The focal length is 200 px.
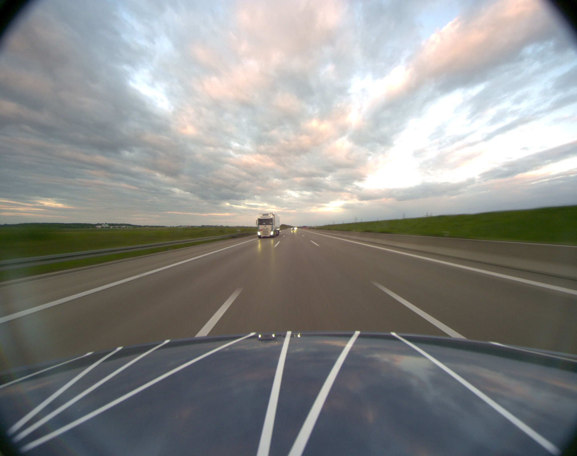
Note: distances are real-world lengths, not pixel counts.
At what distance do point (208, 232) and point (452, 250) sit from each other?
2772 cm

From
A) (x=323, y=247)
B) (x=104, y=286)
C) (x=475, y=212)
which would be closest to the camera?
(x=104, y=286)

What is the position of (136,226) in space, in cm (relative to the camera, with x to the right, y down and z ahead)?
(-1206, -30, 1595)

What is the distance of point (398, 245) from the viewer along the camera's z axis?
1324 centimetres

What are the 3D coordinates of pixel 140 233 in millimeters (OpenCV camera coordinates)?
(-12261, 253, 16671)

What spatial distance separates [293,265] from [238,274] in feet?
8.22

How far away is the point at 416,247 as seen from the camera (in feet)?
37.4

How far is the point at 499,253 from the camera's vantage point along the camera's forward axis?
6881 millimetres

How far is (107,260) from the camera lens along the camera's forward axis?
10.1m

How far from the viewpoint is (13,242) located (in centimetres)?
901

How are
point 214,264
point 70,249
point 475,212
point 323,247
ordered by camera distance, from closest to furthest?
1. point 214,264
2. point 70,249
3. point 323,247
4. point 475,212

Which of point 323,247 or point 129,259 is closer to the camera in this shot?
point 129,259

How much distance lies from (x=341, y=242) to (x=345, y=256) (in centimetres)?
871

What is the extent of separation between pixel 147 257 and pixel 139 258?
60 cm

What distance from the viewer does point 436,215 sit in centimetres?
4938

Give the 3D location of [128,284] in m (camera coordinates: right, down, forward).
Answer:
(-5.11, 1.72, 6.44)

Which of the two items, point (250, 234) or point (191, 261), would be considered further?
point (250, 234)

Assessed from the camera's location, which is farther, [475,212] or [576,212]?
[475,212]

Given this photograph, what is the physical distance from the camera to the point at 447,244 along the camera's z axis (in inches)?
361

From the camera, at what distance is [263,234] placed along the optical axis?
30.8 m

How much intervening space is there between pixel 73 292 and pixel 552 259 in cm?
1333

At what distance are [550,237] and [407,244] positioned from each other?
23.6 meters

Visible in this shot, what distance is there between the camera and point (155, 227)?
60.5 ft
